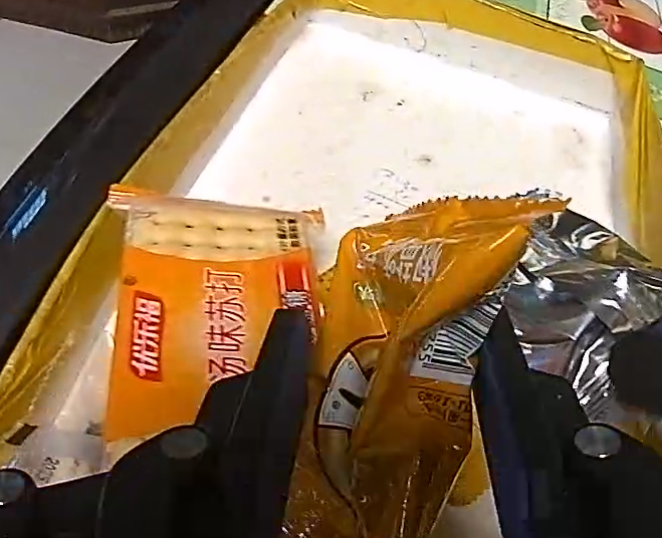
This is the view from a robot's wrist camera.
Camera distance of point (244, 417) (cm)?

About 9.2 centimeters.

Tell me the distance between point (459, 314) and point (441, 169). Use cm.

About 16.8 centimeters.

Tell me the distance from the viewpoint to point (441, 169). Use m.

About 0.271 meters.

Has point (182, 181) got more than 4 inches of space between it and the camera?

Yes.

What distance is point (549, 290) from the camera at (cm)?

About 16.9 centimeters.

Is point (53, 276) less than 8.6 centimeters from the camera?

No.

